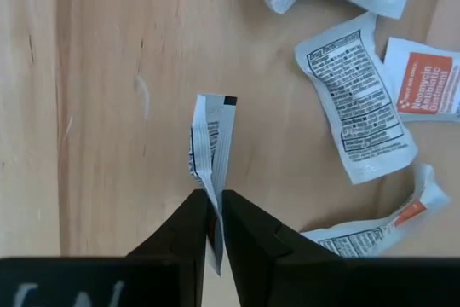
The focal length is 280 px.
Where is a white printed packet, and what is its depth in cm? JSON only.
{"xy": [340, 63], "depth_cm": 10.3}
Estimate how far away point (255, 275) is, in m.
0.069
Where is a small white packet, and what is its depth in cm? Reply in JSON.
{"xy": [423, 67], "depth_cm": 10.7}
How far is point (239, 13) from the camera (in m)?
0.100
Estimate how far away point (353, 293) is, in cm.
3.6
